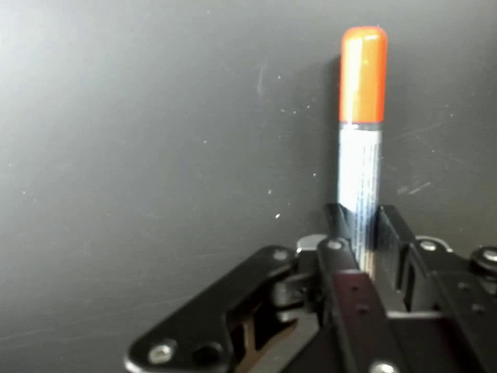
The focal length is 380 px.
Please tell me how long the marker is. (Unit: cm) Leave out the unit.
9.1

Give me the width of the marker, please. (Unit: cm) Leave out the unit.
1.8

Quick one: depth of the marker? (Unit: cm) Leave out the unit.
15.7

